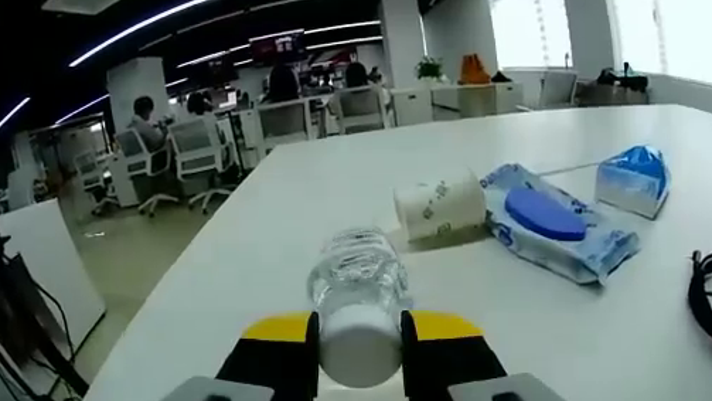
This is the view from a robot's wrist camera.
[request] If the image is given a quarter turn counterclockwise, would the blue tissue pack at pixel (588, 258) end up above or below the paper roll?
[reply] above
[request] If the blue tissue pack were nudged slightly to the left from the camera's view, would the blue tissue pack and the paper roll end up further apart or closer together?
[reply] closer together
[request] Is it false that the paper roll is closer to the camera than the blue tissue pack?
[reply] yes
